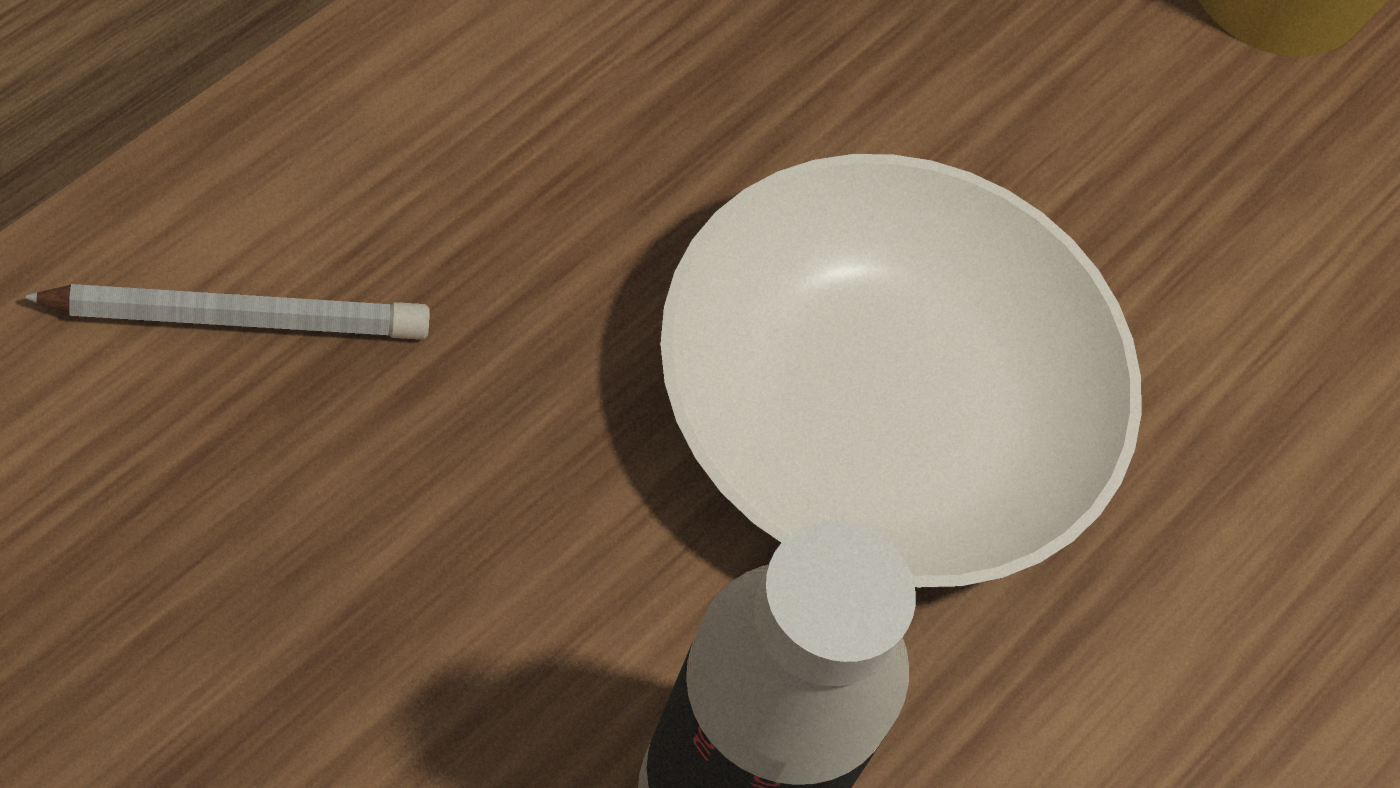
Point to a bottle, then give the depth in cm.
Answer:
[792,669], 48.1 cm

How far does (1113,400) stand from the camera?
63.0cm

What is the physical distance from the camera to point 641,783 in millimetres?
577

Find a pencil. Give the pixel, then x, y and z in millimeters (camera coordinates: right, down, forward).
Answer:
(238,310), at (-116, -21, 615)

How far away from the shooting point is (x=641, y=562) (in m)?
0.610

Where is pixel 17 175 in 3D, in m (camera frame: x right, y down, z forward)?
(-0.460, -0.147, 1.648)

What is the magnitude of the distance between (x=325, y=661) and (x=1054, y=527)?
18.2 cm

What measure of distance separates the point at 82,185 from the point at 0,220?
3.422 ft

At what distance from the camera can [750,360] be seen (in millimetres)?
637

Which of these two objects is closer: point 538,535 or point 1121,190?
point 538,535

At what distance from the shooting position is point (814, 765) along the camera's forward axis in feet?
1.646

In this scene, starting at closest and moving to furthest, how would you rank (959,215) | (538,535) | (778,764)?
(778,764) < (538,535) < (959,215)

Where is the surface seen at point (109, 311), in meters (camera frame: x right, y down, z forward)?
(-0.148, -0.021, 0.612)

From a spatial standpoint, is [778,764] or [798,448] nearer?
[778,764]

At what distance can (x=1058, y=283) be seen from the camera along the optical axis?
647mm

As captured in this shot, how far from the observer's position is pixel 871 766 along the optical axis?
0.595m

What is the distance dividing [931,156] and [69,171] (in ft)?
3.586

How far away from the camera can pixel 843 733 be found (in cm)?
49.7

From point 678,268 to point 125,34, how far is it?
118.3 cm
